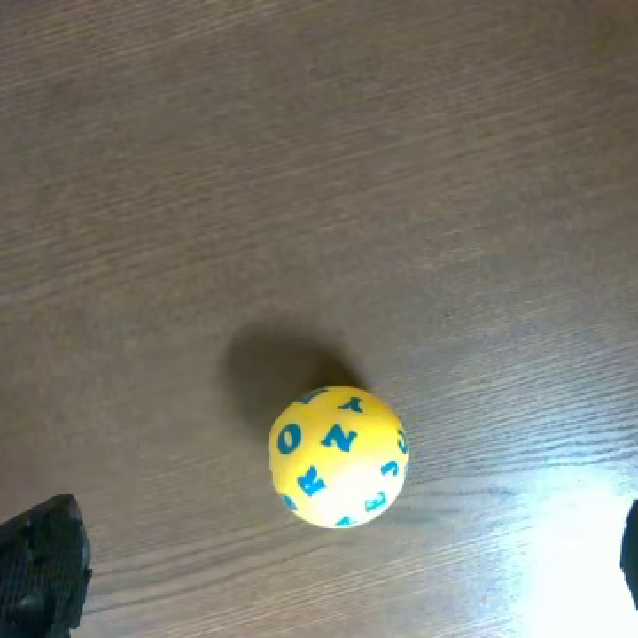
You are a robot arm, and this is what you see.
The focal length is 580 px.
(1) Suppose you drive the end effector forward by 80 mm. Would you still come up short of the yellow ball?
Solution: yes
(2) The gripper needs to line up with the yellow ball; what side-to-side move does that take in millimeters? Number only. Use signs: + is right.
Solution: -11
